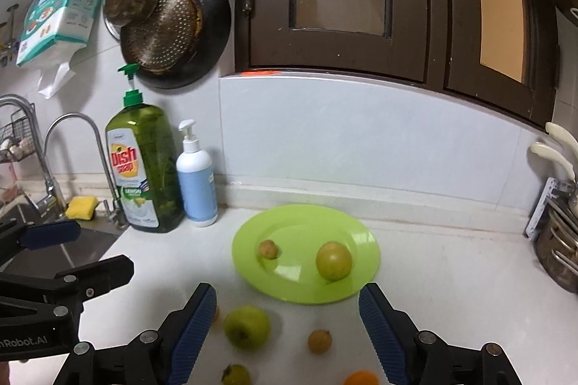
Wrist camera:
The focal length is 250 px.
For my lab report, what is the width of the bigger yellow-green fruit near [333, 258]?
Something like 4.7 cm.
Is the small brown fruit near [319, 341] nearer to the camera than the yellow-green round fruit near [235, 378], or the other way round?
The yellow-green round fruit, I think.
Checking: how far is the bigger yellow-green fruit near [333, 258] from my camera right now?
Somewhere near 31.8 cm.
